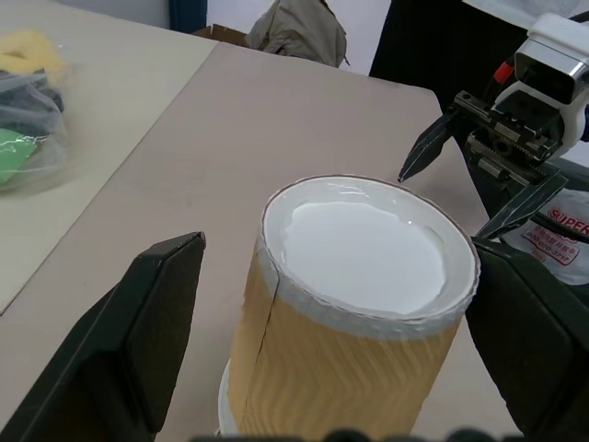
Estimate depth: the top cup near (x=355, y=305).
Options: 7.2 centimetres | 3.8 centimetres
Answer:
7.2 centimetres
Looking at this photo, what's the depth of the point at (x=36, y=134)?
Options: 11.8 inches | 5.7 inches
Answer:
11.8 inches
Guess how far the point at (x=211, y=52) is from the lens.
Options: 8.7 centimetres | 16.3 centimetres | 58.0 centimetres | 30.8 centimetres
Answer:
58.0 centimetres
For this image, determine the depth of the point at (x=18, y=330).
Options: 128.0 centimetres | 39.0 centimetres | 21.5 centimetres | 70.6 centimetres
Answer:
21.5 centimetres
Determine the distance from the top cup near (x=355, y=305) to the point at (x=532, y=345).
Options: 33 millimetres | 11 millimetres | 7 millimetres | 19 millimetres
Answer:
33 millimetres
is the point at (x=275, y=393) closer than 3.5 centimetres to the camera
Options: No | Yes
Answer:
No
